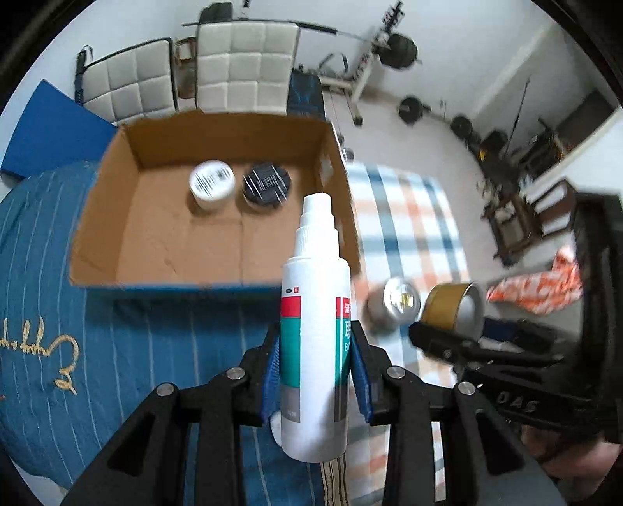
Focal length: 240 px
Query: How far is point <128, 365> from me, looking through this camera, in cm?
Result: 23.9 cm.
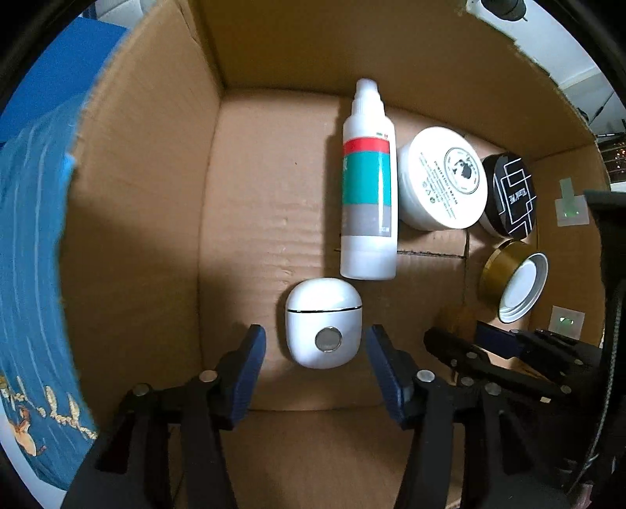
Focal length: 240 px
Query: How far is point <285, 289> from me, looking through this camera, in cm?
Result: 14.8 cm.
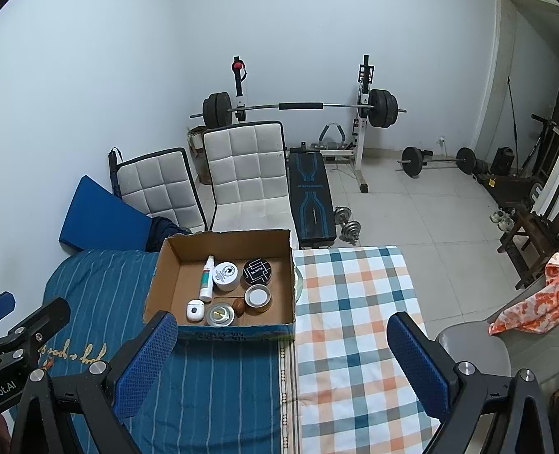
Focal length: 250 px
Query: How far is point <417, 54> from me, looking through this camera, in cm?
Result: 158.9 cm.
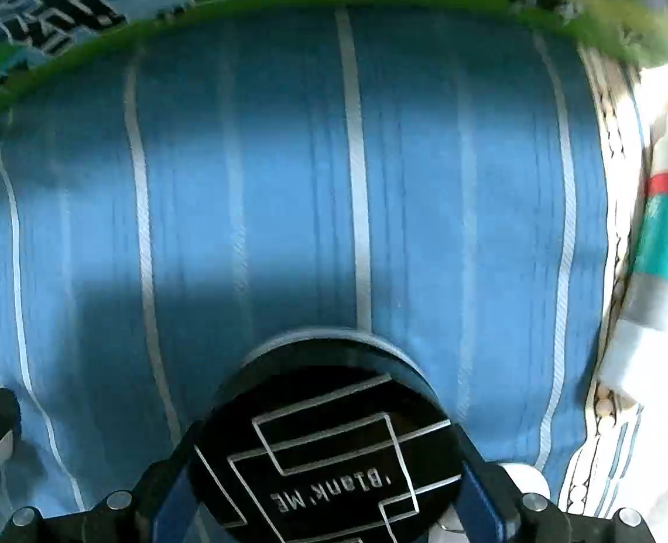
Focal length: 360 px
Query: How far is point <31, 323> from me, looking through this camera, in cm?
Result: 9.0 cm.
